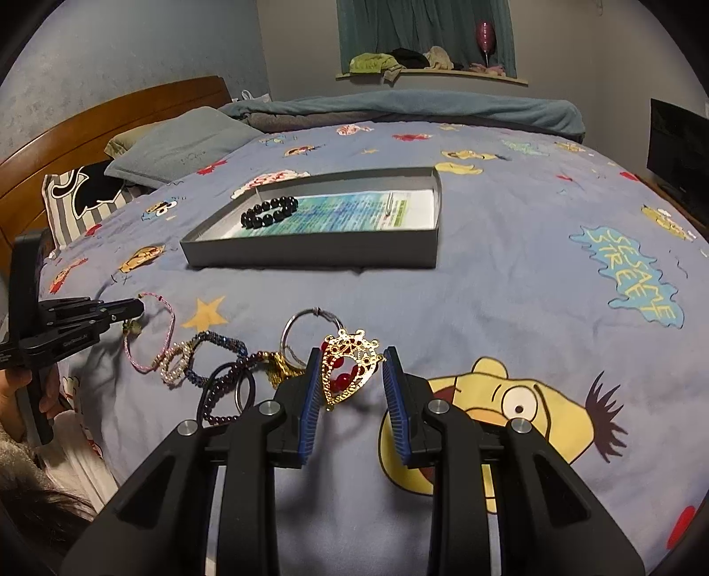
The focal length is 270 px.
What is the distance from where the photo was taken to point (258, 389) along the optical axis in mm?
165

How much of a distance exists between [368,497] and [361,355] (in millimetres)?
74

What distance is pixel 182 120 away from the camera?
0.90m

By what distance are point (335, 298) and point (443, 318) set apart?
0.270 feet

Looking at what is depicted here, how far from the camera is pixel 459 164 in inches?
17.86

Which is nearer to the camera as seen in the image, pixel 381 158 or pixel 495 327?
pixel 495 327

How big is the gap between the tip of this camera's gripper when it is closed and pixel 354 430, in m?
0.04

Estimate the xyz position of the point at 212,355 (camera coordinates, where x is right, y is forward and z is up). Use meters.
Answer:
(-0.110, 0.193, -0.051)

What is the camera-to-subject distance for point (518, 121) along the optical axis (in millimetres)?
817

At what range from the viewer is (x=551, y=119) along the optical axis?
74.4 centimetres

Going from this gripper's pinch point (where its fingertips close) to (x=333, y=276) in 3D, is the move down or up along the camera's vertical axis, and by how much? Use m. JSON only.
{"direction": "up", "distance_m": 0.048}

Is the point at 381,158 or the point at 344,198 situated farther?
the point at 381,158

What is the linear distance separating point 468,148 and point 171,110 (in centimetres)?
154.6

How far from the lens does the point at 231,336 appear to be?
0.20 m

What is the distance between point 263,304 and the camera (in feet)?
0.72

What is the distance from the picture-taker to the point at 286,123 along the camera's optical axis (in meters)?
1.12

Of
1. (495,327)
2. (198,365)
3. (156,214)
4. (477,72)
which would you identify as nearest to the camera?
(495,327)

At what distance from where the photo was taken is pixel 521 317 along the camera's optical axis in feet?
0.52

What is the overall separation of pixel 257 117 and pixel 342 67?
4.018ft

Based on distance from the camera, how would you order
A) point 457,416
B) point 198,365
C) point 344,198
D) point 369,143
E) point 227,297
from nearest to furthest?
point 457,416 < point 198,365 < point 227,297 < point 344,198 < point 369,143

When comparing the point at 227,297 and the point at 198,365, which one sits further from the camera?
the point at 227,297

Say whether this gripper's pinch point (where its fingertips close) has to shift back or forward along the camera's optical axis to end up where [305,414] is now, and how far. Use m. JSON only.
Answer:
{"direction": "back", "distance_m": 0.055}

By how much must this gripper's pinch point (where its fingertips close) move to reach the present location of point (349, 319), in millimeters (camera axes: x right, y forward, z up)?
(-2, 59, 17)

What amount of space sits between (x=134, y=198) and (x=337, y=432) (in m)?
1.08

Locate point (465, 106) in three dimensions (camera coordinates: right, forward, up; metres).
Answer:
(0.492, 0.898, 0.792)

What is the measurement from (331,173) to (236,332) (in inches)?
10.90

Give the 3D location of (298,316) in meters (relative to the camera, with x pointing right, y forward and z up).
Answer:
(-0.039, 0.200, -0.019)
